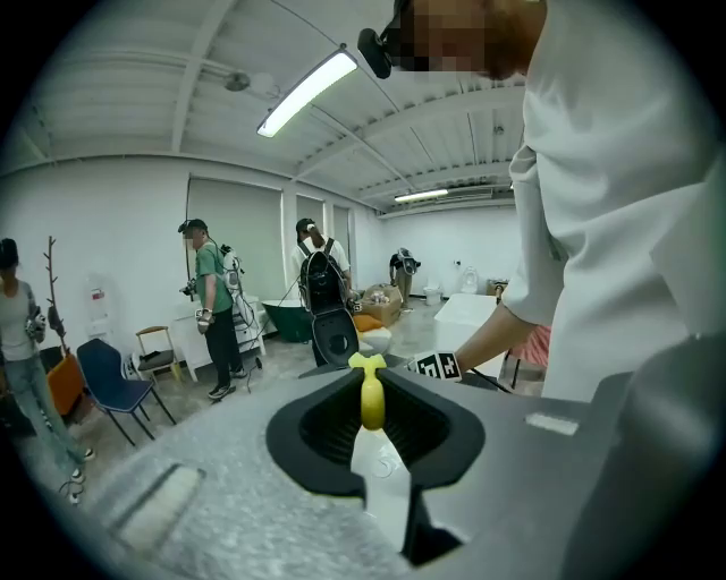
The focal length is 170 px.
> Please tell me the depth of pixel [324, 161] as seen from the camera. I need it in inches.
About 87.7in
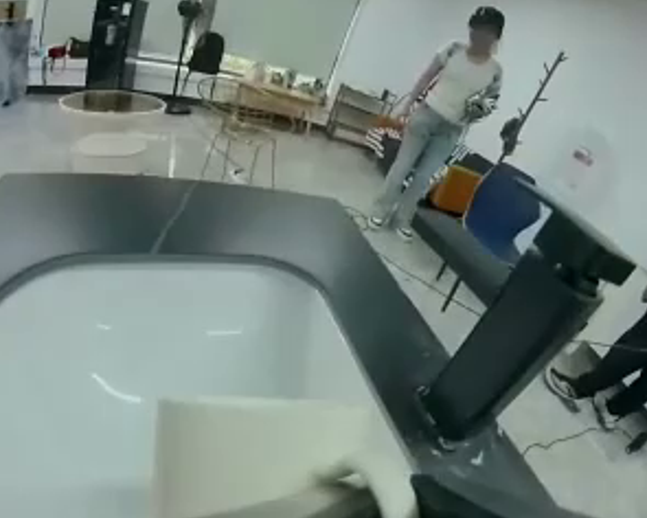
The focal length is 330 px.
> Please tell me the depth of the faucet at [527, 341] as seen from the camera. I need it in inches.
About 6.6in
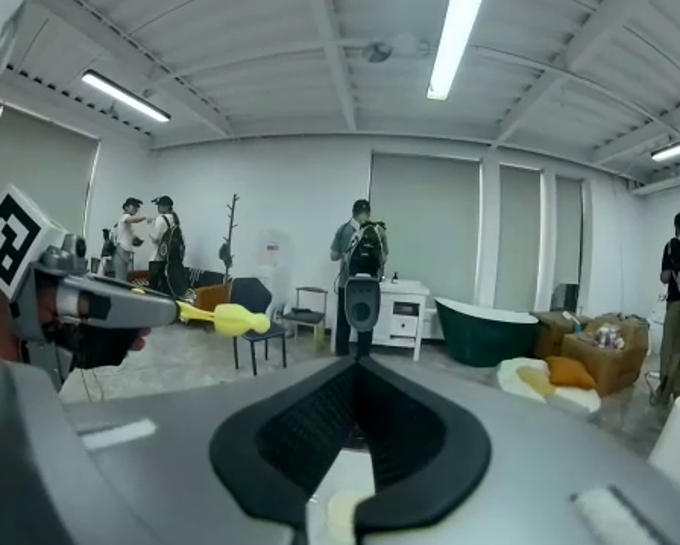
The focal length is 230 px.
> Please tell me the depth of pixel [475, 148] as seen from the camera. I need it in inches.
About 102.0in
